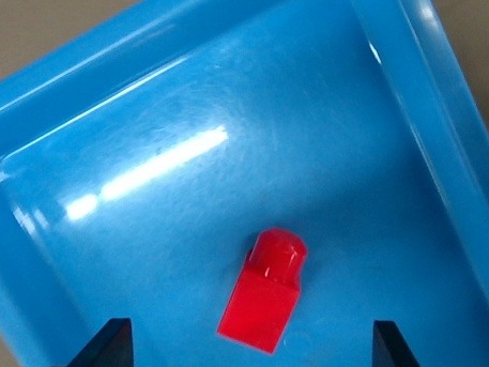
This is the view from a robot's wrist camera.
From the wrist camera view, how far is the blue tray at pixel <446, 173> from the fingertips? 13.3 centimeters
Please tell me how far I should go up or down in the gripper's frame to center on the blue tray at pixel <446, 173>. up 6.5 centimeters
